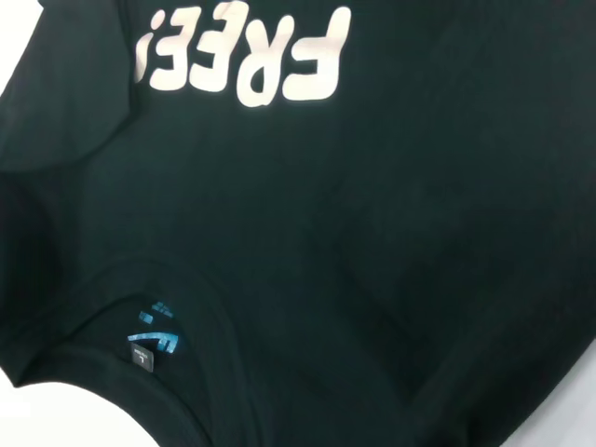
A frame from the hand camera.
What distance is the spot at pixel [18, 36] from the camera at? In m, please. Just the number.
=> 0.500
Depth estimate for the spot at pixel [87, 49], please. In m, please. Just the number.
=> 0.418
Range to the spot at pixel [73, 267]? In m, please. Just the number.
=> 0.380
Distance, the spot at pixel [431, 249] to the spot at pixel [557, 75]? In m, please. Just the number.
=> 0.081
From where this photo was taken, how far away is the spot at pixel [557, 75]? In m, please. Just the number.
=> 0.213
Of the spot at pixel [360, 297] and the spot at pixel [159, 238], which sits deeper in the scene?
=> spot at pixel [159, 238]
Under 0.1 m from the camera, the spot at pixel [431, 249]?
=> no
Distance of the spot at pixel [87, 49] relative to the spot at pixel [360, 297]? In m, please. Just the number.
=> 0.298
